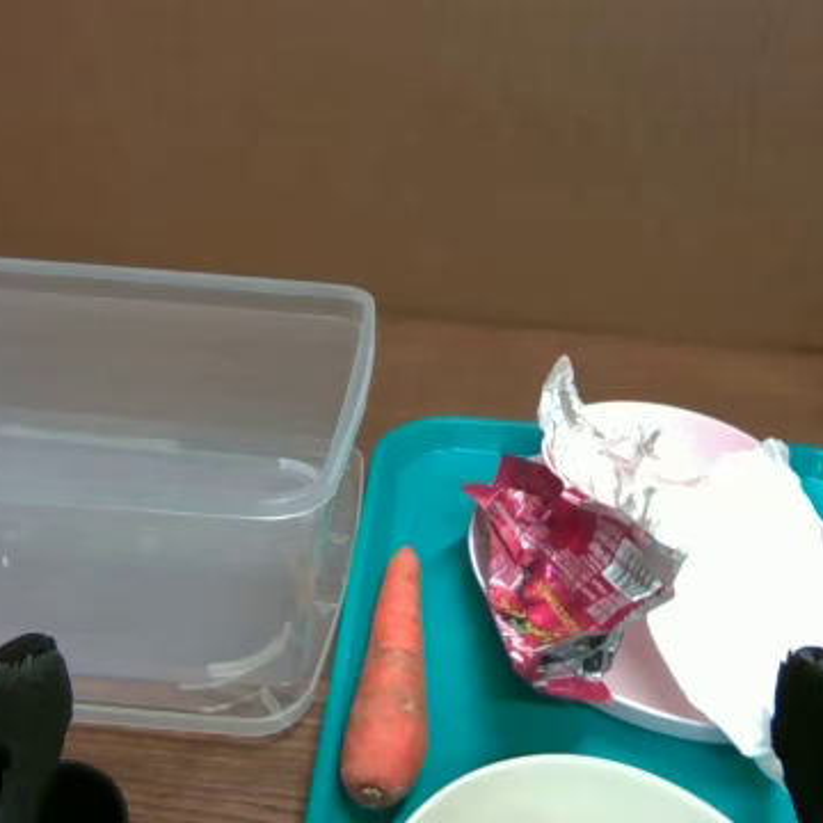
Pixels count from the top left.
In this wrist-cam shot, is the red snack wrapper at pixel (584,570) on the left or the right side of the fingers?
The answer is right.
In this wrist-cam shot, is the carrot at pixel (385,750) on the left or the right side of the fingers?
The answer is left.
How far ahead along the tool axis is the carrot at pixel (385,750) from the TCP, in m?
0.096 meters along the approach axis.
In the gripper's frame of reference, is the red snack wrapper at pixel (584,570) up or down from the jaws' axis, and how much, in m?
It's 0.116 meters down in the gripper's frame.
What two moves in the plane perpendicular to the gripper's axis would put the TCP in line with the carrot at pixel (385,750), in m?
Move the gripper 0.012 meters left and 0.131 meters down.
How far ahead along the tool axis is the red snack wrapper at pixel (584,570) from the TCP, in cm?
Roughly 17.0 centimeters.
